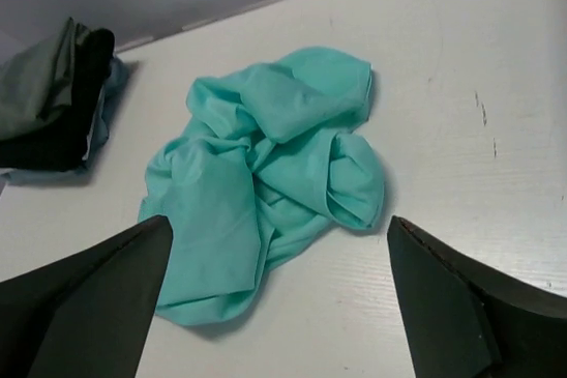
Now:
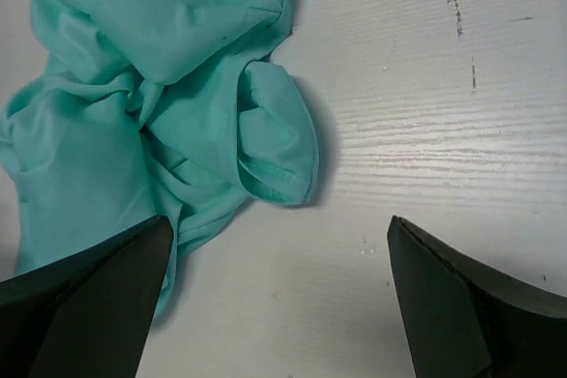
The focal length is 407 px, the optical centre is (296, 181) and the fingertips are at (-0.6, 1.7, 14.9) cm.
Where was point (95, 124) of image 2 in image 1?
[228, 161]
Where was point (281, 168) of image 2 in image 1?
[357, 199]
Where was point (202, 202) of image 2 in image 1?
[289, 228]
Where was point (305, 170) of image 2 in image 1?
[374, 201]
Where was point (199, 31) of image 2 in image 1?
[308, 108]
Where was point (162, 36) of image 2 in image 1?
[285, 109]
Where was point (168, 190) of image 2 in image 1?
[265, 216]
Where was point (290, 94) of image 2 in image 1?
[367, 151]
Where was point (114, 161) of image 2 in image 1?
[237, 185]
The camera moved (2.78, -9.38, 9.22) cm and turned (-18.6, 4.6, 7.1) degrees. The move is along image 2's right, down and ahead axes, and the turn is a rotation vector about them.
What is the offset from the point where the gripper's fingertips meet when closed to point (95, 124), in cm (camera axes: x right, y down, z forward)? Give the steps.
In image 1: (228, 161)
Lens distortion: small
Without the rotation = (228, 161) rotated by (18.6, -4.6, -7.1) degrees = (177, 32)
Parallax in y = 32 − 124 = -92 px
Pixels from centre = 32 − 181 = -149 px
Depth = (focal length × move down − pixels from centre × move ahead) ÷ parallax = (407 × (-9.38) − (-149) × 9.22) ÷ (-92) = (-3817.66 − (-1373.78)) ÷ (-92) = -2443.88 ÷ (-92) = 26.6 cm
Right of the camera = (x − centre x) × depth ÷ focal length = (95 − 296) × 26.6 ÷ 407 = -13.1 cm
Down from the camera = (y − centre y) × depth ÷ focal length = (124 − 181) × 26.6 ÷ 407 = -3.7 cm
From the fingertips = (right, down, depth) − fingertips = (-13.1, -3.7, 26.6) − (-0.6, 1.7, 14.9) = (-12.5, -5.4, 11.7) cm
Between the fingers? no
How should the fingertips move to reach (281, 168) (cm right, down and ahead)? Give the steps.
In image 1: (357, 199)
Lens distortion: small
Without the rotation = (357, 199) rotated by (18.6, -4.6, -7.1) degrees = (319, 58)
Parallax in y = 58 − 168 = -110 px
Pixels from centre = 58 − 181 = -123 px
Depth = (focal length × move down − pixels from centre × move ahead) ÷ parallax = (407 × (-9.38) − (-123) × 9.22) ÷ (-110) = (-3817.66 − (-1134.06)) ÷ (-110) = -2683.6 ÷ (-110) = 24.4 cm
Right of the camera = (x − centre x) × depth ÷ focal length = (281 − 296) × 24.4 ÷ 407 = -0.9 cm
Down from the camera = (y − centre y) × depth ÷ focal length = (168 − 181) × 24.4 ÷ 407 = -0.8 cm
From the fingertips = (right, down, depth) − fingertips = (-0.9, -0.8, 24.4) − (-0.6, 1.7, 14.9) = (-0.3, -2.5, 9.5) cm
Between the fingers? no
